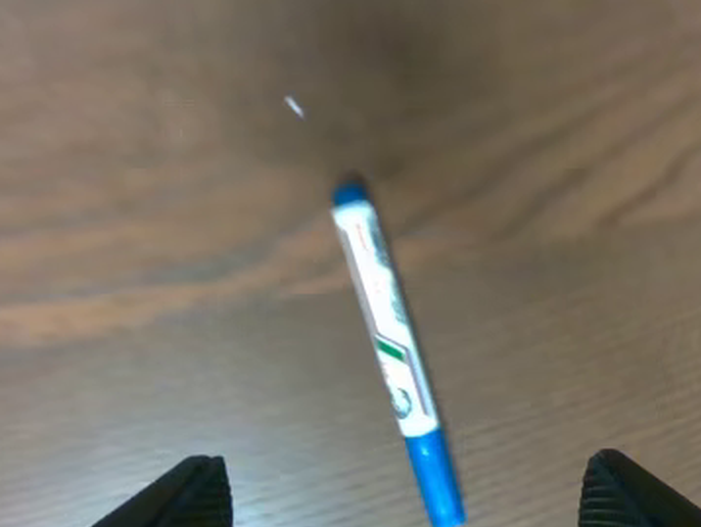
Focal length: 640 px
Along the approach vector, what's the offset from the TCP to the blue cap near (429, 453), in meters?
I'd say 0.124 meters.
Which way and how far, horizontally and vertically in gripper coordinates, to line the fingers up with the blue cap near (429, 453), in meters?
You'd move 0.011 meters right and 0.098 meters down.
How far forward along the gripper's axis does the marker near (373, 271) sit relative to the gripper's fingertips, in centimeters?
Approximately 15.5 centimeters.
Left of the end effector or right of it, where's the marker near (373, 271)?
Easy: left.
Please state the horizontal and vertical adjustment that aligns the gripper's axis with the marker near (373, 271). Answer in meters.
It's 0.011 meters left and 0.034 meters down in the gripper's frame.
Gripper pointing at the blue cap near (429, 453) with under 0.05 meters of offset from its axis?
Nope
